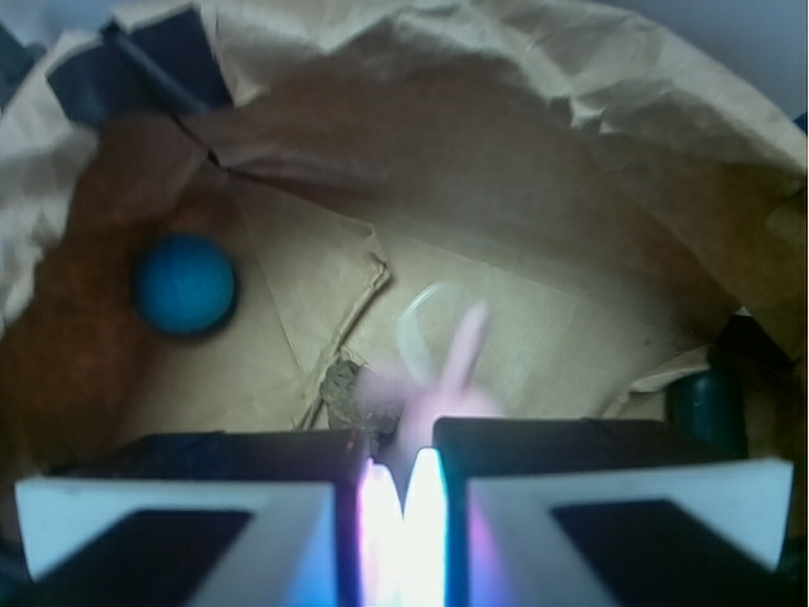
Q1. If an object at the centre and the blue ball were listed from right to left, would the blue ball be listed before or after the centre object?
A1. after

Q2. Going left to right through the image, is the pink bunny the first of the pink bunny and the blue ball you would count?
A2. no

